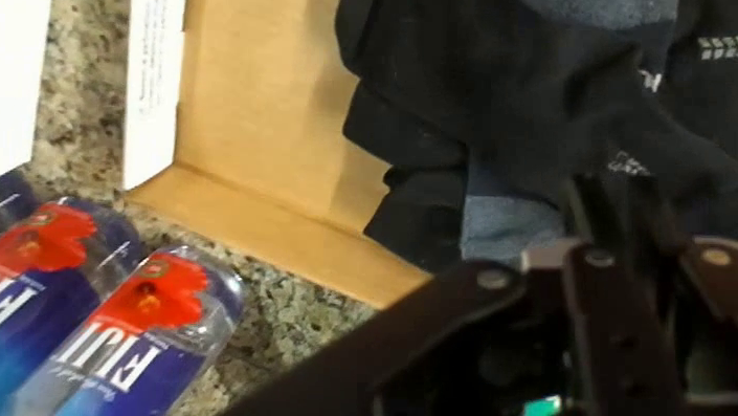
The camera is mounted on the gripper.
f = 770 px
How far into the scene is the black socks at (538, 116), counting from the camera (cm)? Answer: 29.2 centimeters
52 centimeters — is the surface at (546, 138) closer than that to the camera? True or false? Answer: True
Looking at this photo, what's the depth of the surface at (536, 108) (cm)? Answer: 29.0 centimeters
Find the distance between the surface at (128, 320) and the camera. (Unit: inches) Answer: 16.8 inches
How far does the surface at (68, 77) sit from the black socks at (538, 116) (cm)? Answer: 27.7 centimeters
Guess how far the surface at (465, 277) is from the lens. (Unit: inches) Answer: 4.7 inches
